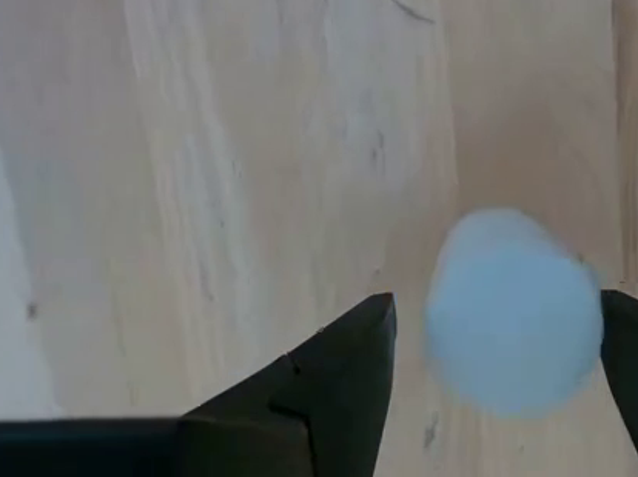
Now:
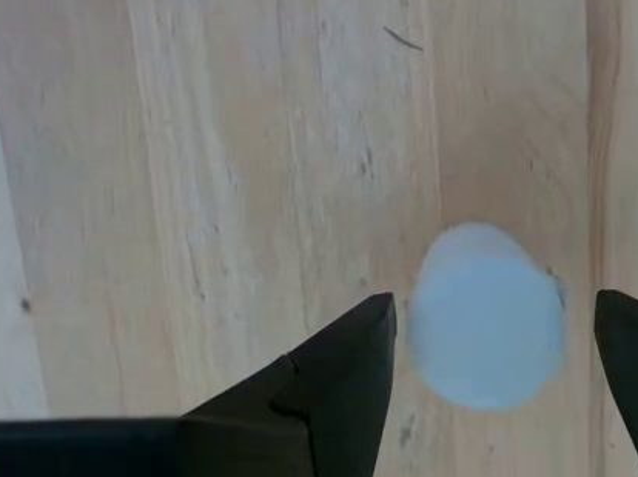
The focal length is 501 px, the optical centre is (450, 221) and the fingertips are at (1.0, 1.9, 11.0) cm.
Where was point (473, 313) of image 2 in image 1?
[499, 305]
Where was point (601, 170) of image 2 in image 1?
[632, 146]
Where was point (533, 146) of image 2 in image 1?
[557, 124]
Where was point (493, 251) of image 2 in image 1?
[516, 239]
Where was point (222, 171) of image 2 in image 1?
[226, 163]
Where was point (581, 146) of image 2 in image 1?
[610, 121]
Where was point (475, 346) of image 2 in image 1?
[502, 343]
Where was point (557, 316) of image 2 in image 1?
[589, 309]
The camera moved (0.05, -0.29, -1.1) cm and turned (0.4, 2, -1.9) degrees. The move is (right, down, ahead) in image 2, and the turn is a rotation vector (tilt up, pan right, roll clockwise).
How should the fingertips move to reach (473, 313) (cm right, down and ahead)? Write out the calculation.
Same point in image 1: (499, 305)
Lens distortion: small
Without the rotation = (499, 305) rotated by (-0.4, -2, 1.9) degrees = (479, 310)
Parallax in x = 479 - 473 = 6 px, too small to triangulate
Estimated depth: about 9.7 cm
Right of the camera = (x - centre x) * depth / focal length = (473 - 450) * 9.7 / 501 = 0.4 cm
Down from the camera = (y - centre y) * depth / focal length = (313 - 221) * 9.7 / 501 = 1.8 cm
Offset = (right, down, depth) - fingertips = (0.4, 1.8, 9.7) - (1.0, 1.9, 11.0) = (-0.6, -0.1, -1.3) cm
Between the fingers? yes
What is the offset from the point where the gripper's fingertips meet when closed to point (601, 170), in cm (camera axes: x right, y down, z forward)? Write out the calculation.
Same point in image 1: (632, 146)
Lens distortion: small
Without the rotation = (632, 146) rotated by (-0.4, -2, 1.9) degrees = (615, 156)
Parallax in x = 615 - 601 = 14 px
Pixels from centre = 615 - 450 = 165 px
Depth = (focal length * move right - pixels from centre * move ahead) / parallax = (501 * 0.05 - 165 * (-1.1)) / 14 = (25.05 - (-181.5)) / 14 = 206.55 / 14 = 14.8 cm
Right of the camera = (x - centre x) * depth / focal length = (601 - 450) * 14.8 / 501 = 4.5 cm
Down from the camera = (y - centre y) * depth / focal length = (170 - 221) * 14.8 / 501 = -1.5 cm
Offset = (right, down, depth) - fingertips = (4.5, -1.5, 14.8) - (1.0, 1.9, 11.0) = (3.5, -3.4, 3.8) cm
Between the fingers? no
